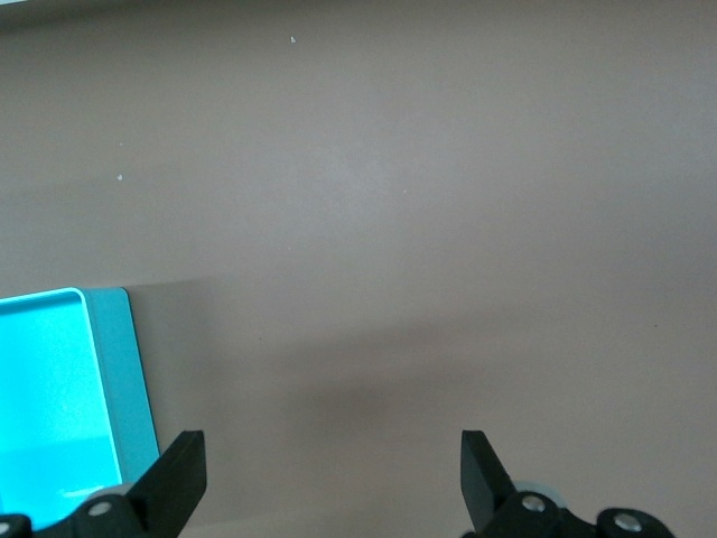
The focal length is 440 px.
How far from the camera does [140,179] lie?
556 millimetres

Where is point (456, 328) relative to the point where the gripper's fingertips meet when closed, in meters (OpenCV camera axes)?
(0.135, 0.010, 0.407)

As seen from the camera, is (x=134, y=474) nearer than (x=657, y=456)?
Yes

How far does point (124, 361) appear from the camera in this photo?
528 mm

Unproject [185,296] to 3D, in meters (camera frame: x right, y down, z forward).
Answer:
(-0.232, 0.030, 0.569)

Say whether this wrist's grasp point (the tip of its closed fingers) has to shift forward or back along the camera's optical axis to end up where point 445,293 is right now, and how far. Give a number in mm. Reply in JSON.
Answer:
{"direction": "forward", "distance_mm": 403}

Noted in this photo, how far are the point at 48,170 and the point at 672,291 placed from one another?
82.8 cm

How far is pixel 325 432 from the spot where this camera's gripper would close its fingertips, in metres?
0.45

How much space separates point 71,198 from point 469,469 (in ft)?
2.00

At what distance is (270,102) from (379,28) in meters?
0.16

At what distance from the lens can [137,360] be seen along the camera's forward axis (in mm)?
564

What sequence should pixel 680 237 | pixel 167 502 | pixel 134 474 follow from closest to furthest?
pixel 167 502, pixel 134 474, pixel 680 237

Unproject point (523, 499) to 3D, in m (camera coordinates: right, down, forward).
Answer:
(0.040, 0.056, 0.106)

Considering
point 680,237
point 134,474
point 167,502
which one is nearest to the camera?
point 167,502

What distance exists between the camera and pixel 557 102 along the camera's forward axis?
1.791ft

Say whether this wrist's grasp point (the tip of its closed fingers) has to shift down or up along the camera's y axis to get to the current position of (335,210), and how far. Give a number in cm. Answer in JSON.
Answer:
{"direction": "up", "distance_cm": 14.4}

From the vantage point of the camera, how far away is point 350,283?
0.57 m

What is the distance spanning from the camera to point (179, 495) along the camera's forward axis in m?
0.13

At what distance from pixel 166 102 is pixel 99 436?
45.1cm

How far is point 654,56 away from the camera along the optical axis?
0.54 metres

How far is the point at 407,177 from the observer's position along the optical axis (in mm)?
555

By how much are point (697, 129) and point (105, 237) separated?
0.77 meters

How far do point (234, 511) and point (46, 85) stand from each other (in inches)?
24.08

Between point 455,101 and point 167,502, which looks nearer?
point 167,502

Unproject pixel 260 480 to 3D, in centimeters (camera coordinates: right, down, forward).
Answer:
(-13.9, 28.2, 59.0)

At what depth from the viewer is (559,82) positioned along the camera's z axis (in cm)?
54.4
